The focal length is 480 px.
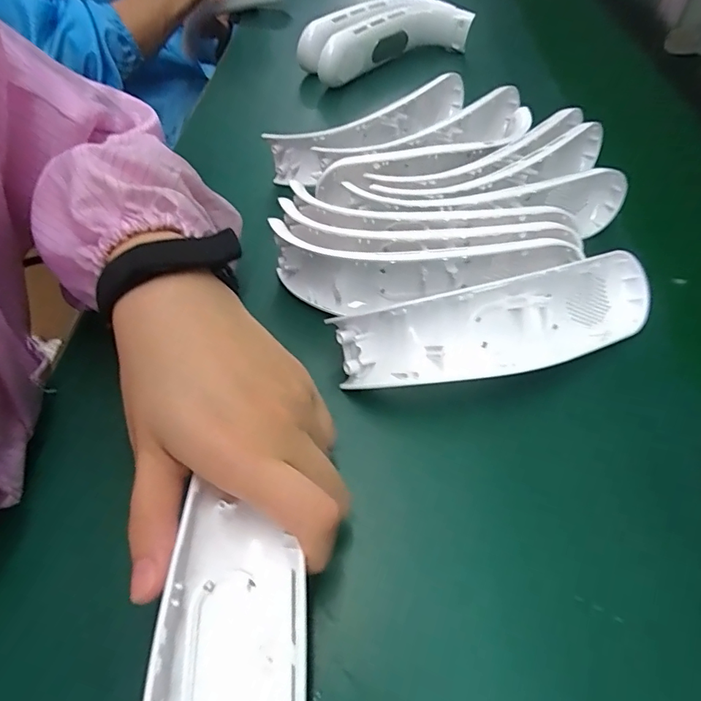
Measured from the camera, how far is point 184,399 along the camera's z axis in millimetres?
198

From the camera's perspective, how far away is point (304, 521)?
185 millimetres

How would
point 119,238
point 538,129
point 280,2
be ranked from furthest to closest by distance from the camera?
1. point 280,2
2. point 538,129
3. point 119,238

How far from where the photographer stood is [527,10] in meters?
0.845

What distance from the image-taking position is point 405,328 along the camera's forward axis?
26.1 centimetres

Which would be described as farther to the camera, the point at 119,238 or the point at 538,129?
the point at 538,129

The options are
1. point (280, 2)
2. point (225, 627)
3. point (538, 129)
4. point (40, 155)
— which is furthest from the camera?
point (280, 2)

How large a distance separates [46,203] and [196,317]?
4.59 inches

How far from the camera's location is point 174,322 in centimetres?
20.8

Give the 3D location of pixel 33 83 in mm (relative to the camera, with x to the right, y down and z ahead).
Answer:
(-170, -144, 258)

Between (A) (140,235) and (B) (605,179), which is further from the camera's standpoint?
(B) (605,179)

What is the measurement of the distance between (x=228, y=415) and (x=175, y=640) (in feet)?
0.270

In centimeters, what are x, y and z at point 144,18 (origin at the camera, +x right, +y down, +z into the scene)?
(-27.2, -43.8, 63.3)

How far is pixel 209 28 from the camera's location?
2.491 feet

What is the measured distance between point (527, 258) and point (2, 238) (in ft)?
0.985

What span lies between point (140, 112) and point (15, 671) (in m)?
0.358

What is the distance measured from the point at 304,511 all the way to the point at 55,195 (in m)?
0.204

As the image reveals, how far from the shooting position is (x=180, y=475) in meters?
0.196

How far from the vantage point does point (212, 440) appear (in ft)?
0.614

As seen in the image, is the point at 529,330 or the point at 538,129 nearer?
the point at 529,330

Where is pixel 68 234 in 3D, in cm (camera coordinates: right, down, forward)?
(-14.7, -6.0, 25.1)

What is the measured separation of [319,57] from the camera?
0.523m

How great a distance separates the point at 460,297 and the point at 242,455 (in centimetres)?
13.6
